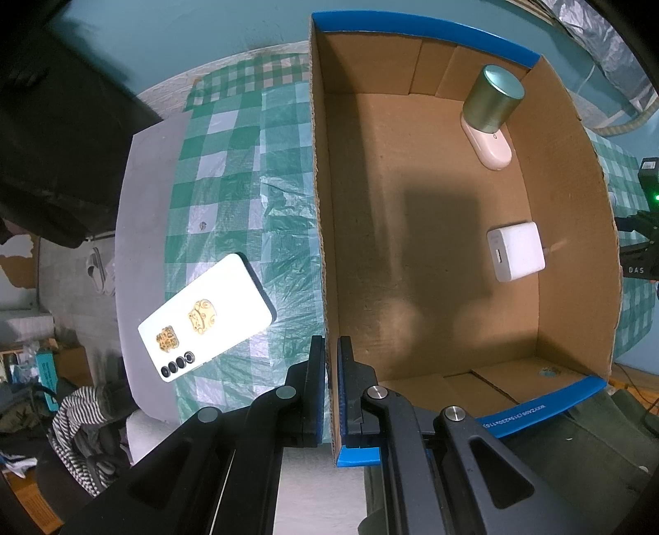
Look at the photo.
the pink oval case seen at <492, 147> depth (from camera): 183 mm.
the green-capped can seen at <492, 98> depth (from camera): 136 mm.
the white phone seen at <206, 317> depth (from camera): 220 mm.
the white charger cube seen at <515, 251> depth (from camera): 176 mm.
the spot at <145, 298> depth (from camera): 230 mm.
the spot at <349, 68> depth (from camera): 180 mm.
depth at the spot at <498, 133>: 180 mm.
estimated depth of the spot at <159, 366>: 221 mm.
